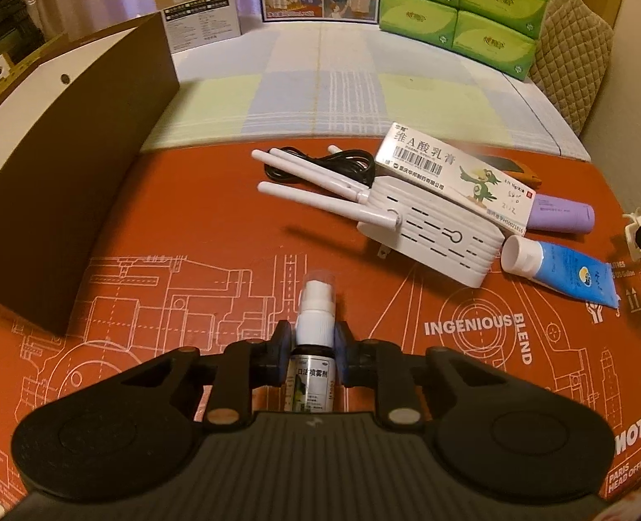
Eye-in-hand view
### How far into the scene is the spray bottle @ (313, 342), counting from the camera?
13.6 cm.

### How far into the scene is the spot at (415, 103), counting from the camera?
30.7 cm.

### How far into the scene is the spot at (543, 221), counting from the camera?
21.0 cm.

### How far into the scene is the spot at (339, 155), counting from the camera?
22.8 cm.

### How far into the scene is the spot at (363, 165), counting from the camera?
22.1 cm.

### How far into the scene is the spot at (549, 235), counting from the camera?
21.9 cm.

